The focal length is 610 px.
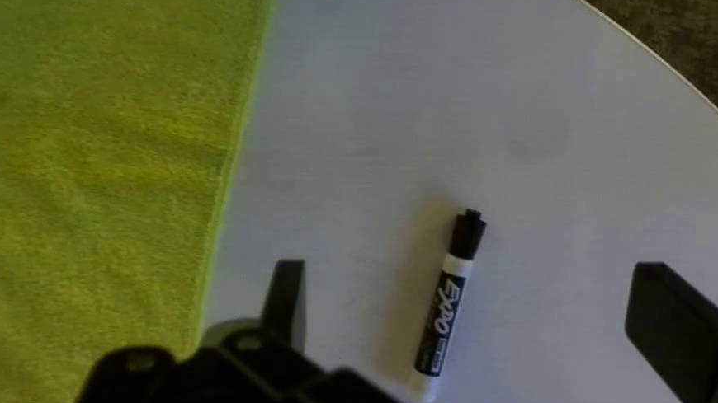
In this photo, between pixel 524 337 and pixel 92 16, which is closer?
pixel 92 16

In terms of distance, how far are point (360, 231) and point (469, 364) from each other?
11.3 centimetres

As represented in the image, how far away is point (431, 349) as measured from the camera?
38.1 cm

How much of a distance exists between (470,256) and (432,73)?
0.113m

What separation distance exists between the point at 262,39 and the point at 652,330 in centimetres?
26.6

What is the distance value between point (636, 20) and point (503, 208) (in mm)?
921

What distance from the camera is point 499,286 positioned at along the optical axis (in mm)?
379

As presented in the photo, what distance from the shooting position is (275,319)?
127 mm

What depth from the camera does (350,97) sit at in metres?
0.353

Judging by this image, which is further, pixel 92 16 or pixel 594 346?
pixel 594 346

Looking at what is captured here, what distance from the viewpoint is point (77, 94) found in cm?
35.0

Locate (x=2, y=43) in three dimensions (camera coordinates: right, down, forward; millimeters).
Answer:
(-203, -90, 343)

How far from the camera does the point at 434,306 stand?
14.77 inches

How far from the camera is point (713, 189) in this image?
37.0cm

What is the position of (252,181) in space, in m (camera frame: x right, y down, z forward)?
(-0.064, -0.012, 0.362)

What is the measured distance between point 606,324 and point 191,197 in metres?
0.271

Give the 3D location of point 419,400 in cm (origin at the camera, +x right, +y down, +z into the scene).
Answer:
(4.0, 13.1, 39.7)

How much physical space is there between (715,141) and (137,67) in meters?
0.343

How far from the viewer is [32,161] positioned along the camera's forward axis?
0.358 m

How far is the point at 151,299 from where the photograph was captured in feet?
1.234
